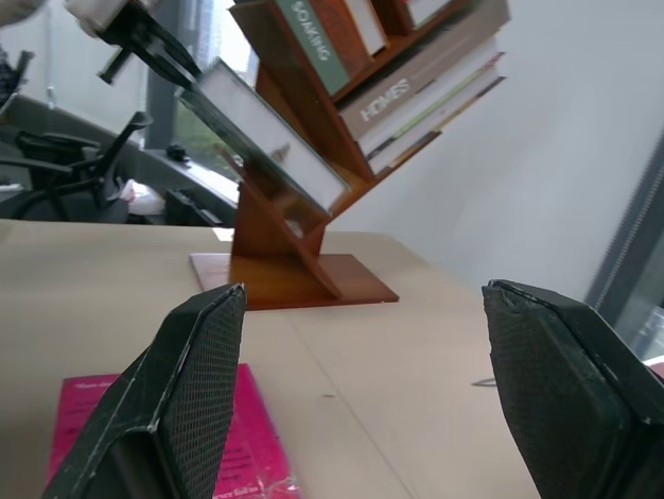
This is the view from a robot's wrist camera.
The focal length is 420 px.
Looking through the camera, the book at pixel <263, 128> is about 43.1 centimeters away.
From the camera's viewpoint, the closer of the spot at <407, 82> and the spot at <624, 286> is the spot at <407, 82>.
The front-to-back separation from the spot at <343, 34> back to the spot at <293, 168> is 9.0 centimeters.
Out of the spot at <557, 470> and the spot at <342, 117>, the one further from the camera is the spot at <342, 117>.
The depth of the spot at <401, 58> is 40.3 centimeters.
